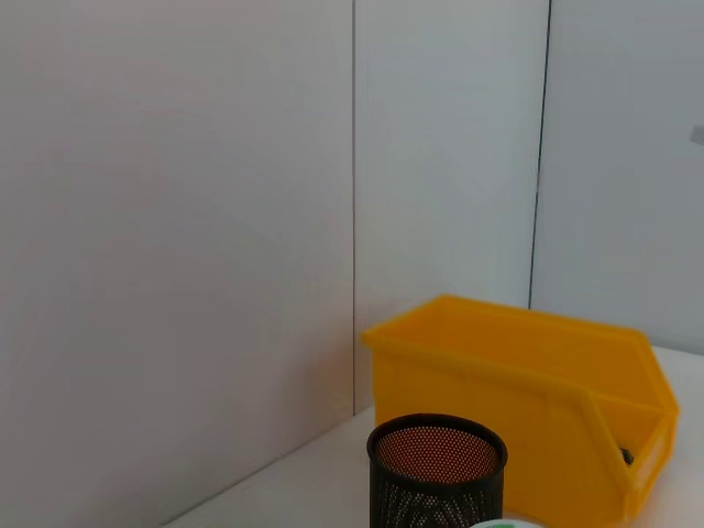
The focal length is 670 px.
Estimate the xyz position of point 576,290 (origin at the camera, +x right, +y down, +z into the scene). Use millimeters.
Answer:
(316, 33, 917)

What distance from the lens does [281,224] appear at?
51.6cm

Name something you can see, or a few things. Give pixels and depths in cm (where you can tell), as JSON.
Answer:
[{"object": "pen holder", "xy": [437, 476]}, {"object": "trash can", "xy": [517, 408], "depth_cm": 46.9}]

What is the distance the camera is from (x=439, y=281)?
0.735 metres

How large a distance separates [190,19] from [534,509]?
0.408m

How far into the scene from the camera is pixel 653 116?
81.8 cm

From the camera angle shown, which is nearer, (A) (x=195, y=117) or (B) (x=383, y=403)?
(A) (x=195, y=117)

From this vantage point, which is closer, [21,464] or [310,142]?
[21,464]

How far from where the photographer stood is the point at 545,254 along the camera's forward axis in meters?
0.937

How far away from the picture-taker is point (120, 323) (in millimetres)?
417

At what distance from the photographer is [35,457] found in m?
0.388

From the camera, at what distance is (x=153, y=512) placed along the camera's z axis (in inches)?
18.43

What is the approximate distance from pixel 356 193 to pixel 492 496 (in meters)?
0.297

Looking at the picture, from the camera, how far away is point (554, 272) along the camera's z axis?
93.3cm

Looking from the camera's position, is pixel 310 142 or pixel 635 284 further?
pixel 635 284

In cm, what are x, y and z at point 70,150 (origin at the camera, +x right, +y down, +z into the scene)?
(-15.1, -6.4, 37.2)

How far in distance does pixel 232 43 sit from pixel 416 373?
0.891 ft

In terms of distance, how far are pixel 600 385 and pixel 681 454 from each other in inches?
4.20
